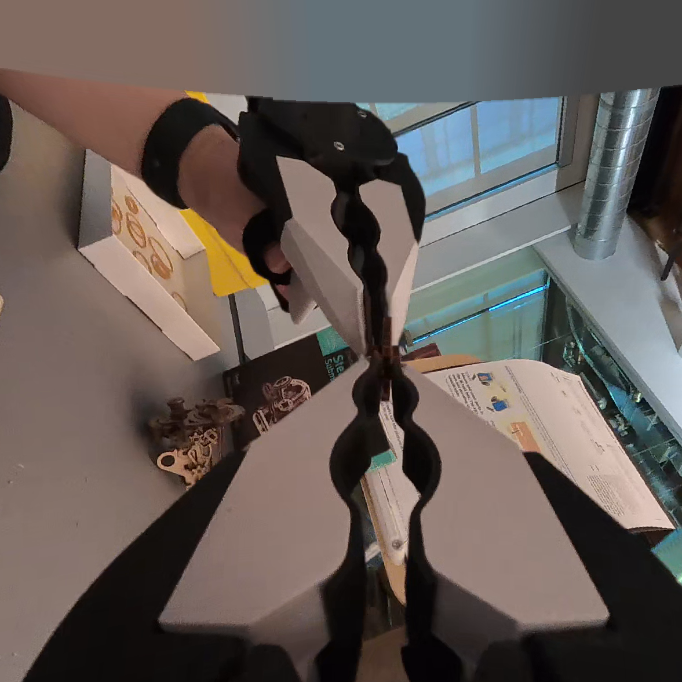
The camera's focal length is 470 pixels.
From where this photo was taken, how far away is the part-built wooden model seen at [193, 436]? Reply in plain English. -> The camera sees the part-built wooden model seen at [193, 436] at a depth of 38.5 cm.
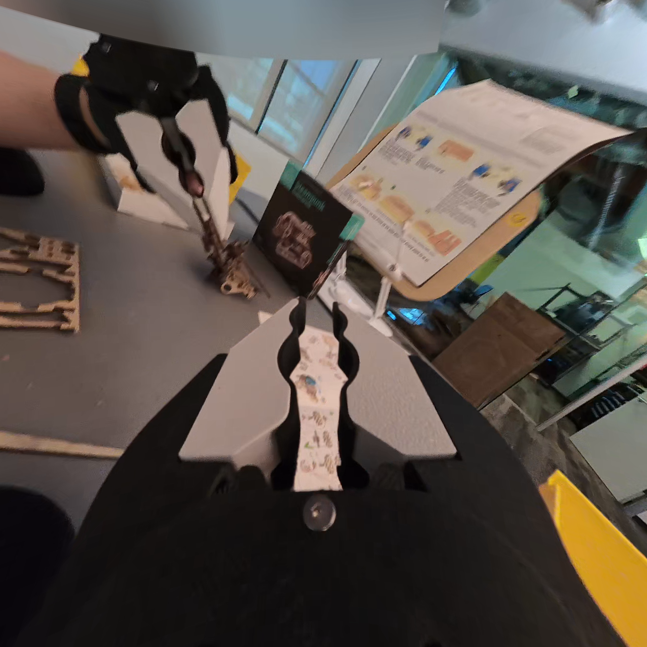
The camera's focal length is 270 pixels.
From where this photo was taken, how far away is the grey table seen at [133, 350]? Reply in plain English. -> The camera sees the grey table seen at [133, 350] at a depth of 23.1 cm.
